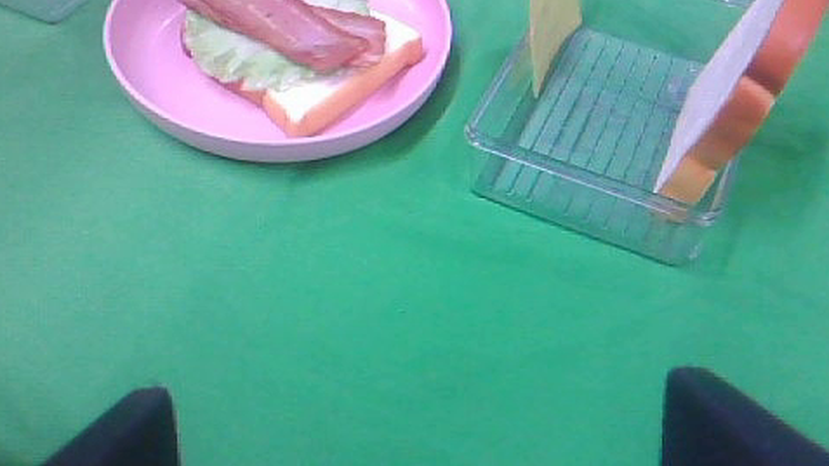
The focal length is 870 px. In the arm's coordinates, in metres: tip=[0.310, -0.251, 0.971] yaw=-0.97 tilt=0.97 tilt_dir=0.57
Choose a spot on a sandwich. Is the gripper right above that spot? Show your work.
Sandwich: at (282, 35)
Spot straight below the gripper: below the image
Offset right in the image: about -0.056 m
Offset up in the image: about 0.332 m
Image right, in the arm's axes = (cos(yaw), sin(yaw)) = (cos(-0.97), sin(-0.97)) = (0.565, -0.825)
Image up, in the arm's axes = (-sin(yaw), cos(yaw)) = (0.825, 0.565)
Move = offset right * image right + offset up * image up = -0.056 * (0.565, -0.825) + 0.332 * (0.825, 0.565) = (0.242, 0.234) m
Goal = tip + move = (0.310, -0.251) + (0.242, 0.234) = (0.552, -0.017) m
Length of the move = sqrt(0.242^2 + 0.234^2) = 0.337 m
Lined up (within 0.02 m)? 0.337 >= 0.02, so no
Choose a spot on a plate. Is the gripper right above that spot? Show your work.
Plate: at (186, 103)
Spot straight below the gripper: below the image
Offset right in the image: about -0.110 m
Offset up in the image: about 0.299 m
Image right, in the arm's axes = (cos(yaw), sin(yaw)) = (cos(-0.97), sin(-0.97)) = (0.565, -0.825)
Image up, in the arm's axes = (-sin(yaw), cos(yaw)) = (0.825, 0.565)
Move = offset right * image right + offset up * image up = -0.110 * (0.565, -0.825) + 0.299 * (0.825, 0.565) = (0.185, 0.260) m
Goal = tip + move = (0.310, -0.251) + (0.185, 0.260) = (0.495, 0.009) m
Length of the move = sqrt(0.185^2 + 0.260^2) = 0.319 m
Lined up (within 0.02 m)? 0.319 >= 0.02, so no
